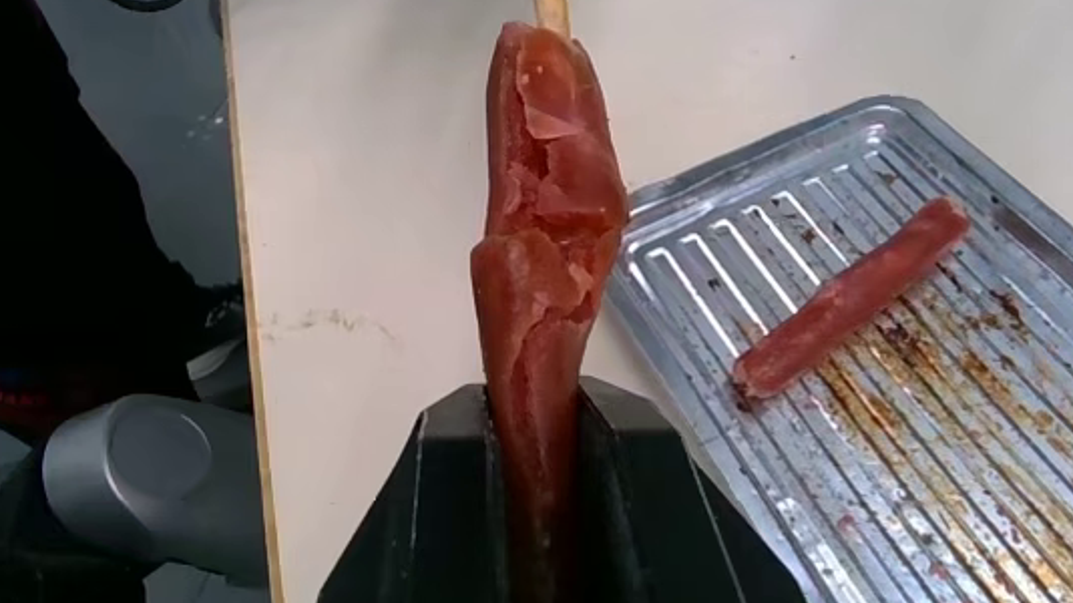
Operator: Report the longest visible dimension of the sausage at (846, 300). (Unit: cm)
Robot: About 9.0 centimeters.
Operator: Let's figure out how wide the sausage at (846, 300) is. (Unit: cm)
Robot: About 1.7 centimeters.
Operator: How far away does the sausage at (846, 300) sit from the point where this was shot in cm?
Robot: About 23.8 centimeters.
